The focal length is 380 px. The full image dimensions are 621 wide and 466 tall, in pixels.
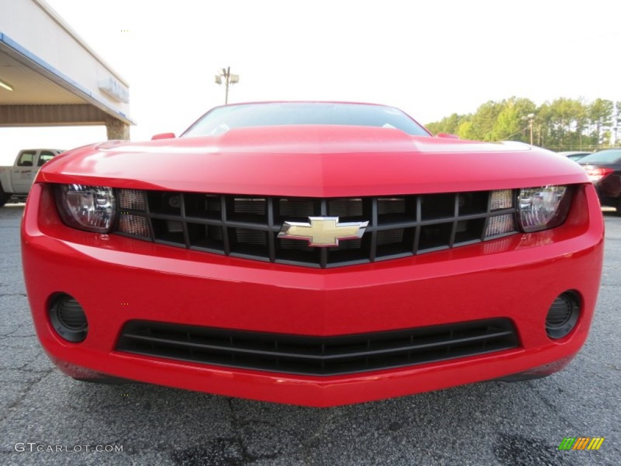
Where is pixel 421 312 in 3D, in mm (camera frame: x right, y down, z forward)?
(314, 225, 1088)

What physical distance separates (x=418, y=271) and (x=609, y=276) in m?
3.39

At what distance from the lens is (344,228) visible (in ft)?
3.43

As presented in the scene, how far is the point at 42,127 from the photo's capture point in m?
19.8

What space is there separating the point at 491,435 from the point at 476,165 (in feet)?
3.09

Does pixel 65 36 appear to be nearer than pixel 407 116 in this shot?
No

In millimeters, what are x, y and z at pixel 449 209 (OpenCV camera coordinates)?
(431, -72, 1187)

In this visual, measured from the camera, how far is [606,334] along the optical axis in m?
2.24

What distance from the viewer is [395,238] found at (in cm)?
121

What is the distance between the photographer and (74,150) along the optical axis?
4.60 feet

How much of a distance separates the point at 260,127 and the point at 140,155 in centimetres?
58

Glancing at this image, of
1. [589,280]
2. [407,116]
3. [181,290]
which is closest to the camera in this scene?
[181,290]

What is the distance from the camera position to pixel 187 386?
112 cm

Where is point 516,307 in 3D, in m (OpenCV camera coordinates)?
(0.62, 0.23, 1.15)

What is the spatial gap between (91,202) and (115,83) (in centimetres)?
1956

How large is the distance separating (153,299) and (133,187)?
1.09 ft

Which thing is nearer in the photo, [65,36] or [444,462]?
[444,462]

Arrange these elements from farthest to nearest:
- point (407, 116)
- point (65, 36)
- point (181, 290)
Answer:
point (65, 36) > point (407, 116) > point (181, 290)

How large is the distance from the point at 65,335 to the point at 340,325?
0.86m

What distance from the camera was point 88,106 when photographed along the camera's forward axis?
19016 mm

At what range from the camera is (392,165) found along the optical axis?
112cm

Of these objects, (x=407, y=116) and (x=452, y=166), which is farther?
(x=407, y=116)

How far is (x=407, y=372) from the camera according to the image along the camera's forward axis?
3.62 ft
